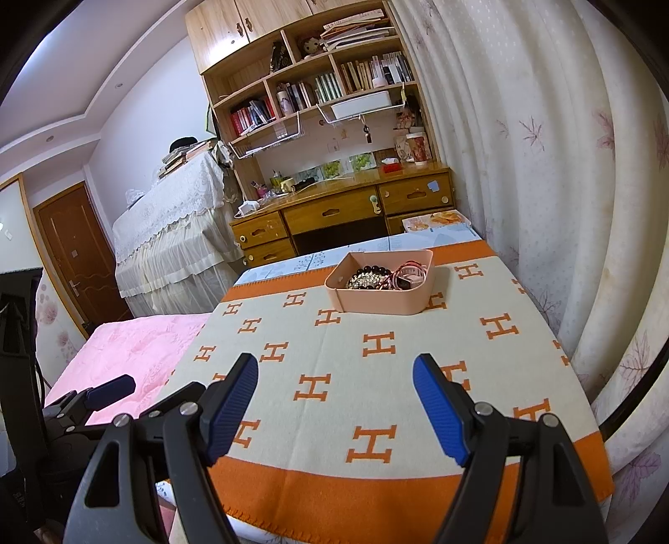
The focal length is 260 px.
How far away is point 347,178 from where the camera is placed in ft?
4.528

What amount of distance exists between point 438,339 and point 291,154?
163.9 cm

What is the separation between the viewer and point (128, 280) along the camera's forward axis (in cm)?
171.6

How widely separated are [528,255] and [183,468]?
1.913 feet

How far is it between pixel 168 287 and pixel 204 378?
1.530 meters

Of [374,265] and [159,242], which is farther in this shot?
[159,242]

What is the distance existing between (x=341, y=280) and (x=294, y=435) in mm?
298

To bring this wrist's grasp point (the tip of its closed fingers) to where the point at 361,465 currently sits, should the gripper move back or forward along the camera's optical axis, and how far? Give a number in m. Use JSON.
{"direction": "forward", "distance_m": 0.081}

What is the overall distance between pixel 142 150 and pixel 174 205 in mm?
957

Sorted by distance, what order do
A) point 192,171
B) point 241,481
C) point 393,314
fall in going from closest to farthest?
point 241,481, point 393,314, point 192,171

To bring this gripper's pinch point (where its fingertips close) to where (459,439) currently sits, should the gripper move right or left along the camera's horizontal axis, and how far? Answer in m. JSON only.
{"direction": "right", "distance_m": 0.038}

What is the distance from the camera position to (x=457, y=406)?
0.244ft

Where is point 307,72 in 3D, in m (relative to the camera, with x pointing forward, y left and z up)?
(1.082, 0.162, 1.253)

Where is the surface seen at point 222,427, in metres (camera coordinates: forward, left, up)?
(0.071, 0.038, -0.047)

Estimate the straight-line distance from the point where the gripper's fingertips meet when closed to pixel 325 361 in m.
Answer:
0.233

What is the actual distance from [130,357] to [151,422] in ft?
3.714

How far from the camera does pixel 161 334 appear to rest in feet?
2.853

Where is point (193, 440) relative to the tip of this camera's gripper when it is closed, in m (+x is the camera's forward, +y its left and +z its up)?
(-0.070, 0.045, -0.010)

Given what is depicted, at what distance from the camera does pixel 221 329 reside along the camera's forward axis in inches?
20.34

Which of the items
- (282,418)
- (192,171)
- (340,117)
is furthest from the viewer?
(192,171)

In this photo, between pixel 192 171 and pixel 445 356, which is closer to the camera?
pixel 445 356

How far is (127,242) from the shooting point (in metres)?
1.667

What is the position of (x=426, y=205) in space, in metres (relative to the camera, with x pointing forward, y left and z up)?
(1.077, -0.416, 0.379)

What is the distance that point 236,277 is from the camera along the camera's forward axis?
4.891ft

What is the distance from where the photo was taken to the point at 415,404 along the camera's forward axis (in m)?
0.253

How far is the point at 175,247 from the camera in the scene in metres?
1.402

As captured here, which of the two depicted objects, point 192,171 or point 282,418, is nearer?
point 282,418
